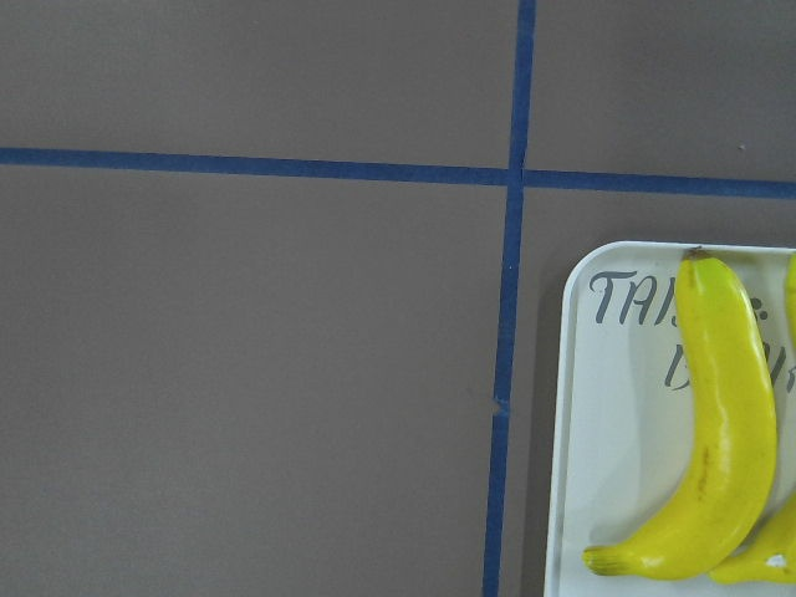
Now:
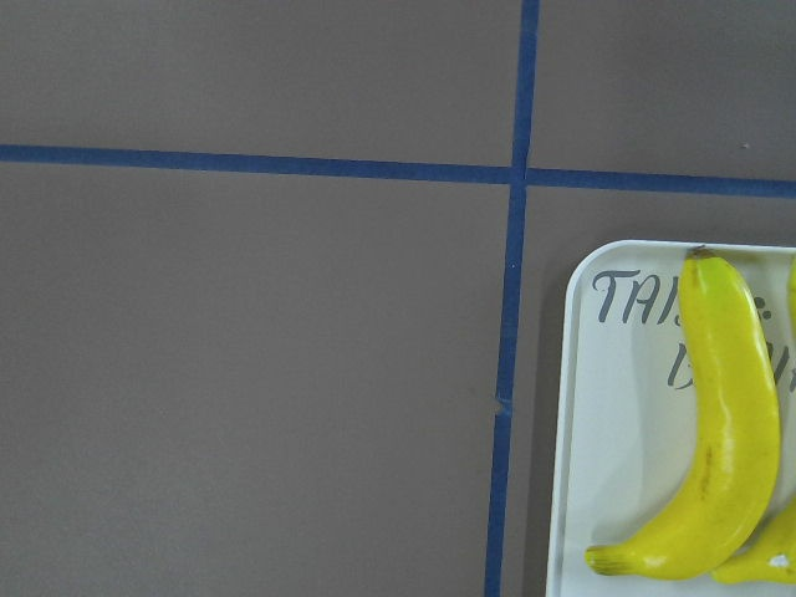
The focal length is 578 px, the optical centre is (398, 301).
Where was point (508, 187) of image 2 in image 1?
[505, 188]
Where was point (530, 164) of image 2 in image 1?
[527, 166]
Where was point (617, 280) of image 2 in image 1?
[614, 281]
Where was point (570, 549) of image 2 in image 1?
[568, 549]
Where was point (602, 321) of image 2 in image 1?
[599, 322]
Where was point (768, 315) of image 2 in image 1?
[764, 315]
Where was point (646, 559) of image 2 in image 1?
[644, 559]
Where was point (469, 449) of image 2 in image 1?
[467, 450]
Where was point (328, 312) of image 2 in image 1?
[327, 314]
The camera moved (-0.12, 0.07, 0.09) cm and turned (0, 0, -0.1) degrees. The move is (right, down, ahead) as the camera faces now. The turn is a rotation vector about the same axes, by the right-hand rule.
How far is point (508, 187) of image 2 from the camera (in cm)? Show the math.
Same point in image 1: (505, 188)
Lens distortion: small
Without the rotation = (505, 188) rotated by (0, 0, 0.1) degrees = (505, 188)
Shift in x = 505 - 508 = -3 px, too small to triangulate
Estimated depth ≈ 33.5 cm
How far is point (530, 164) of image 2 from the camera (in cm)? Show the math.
Same point in image 1: (527, 166)
Lens distortion: small
Without the rotation = (527, 166) rotated by (0, 0, 0.1) degrees = (527, 166)
Shift in x = 527 - 530 = -3 px, too small to triangulate
Estimated depth ≈ 33.4 cm
